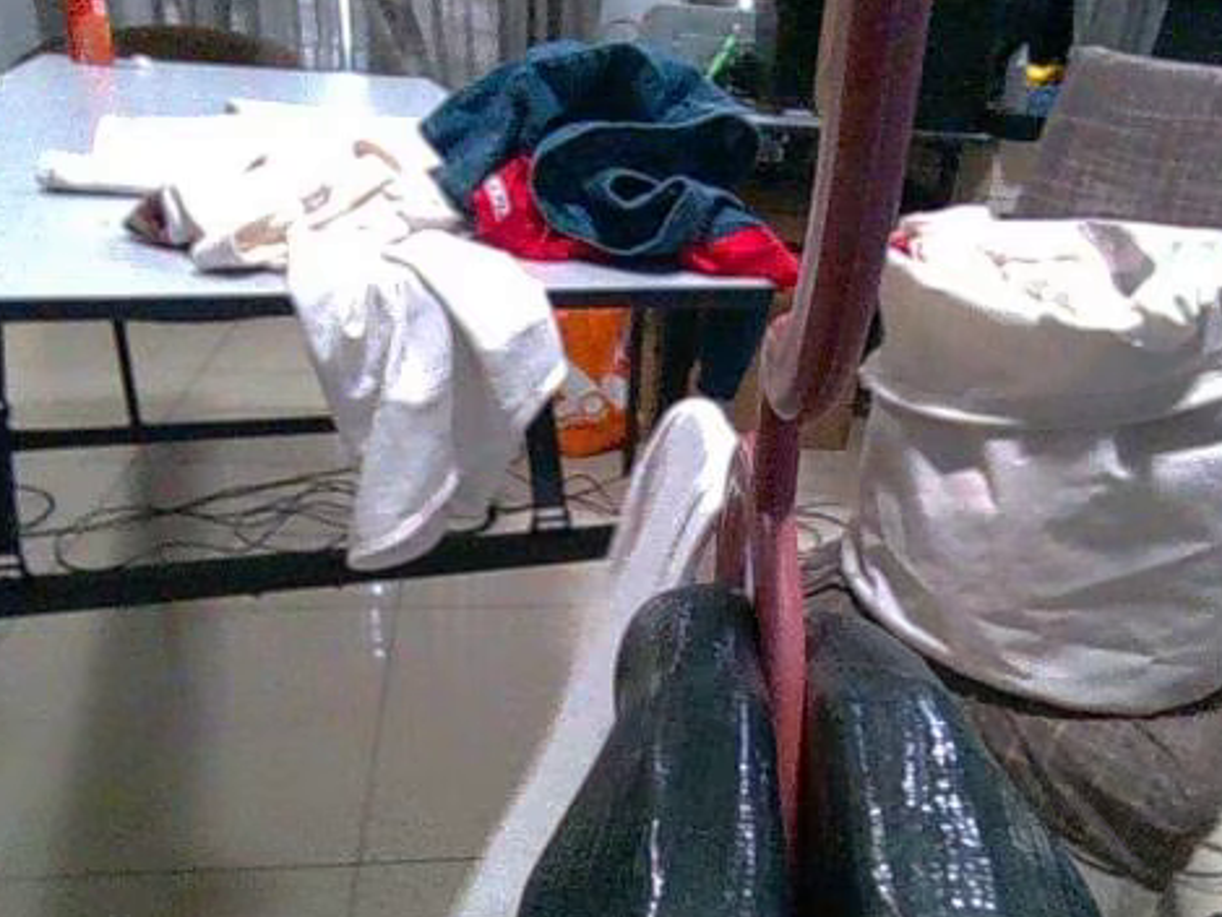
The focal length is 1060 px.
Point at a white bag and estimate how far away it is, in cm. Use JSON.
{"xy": [1098, 431], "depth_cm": 75.6}
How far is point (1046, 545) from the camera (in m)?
0.784
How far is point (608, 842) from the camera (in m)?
0.062
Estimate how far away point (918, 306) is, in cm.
81.7
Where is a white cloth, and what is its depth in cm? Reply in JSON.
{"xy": [431, 332], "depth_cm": 68.5}
